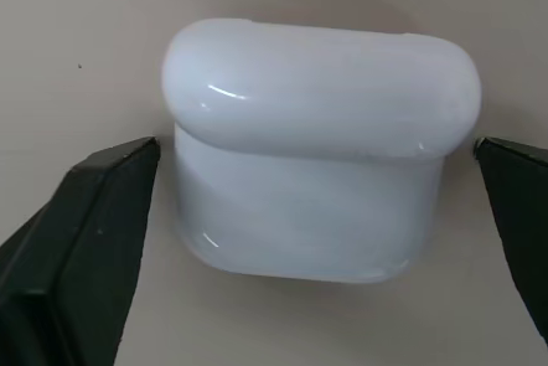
Tell me how wide the white case is.
~48 mm
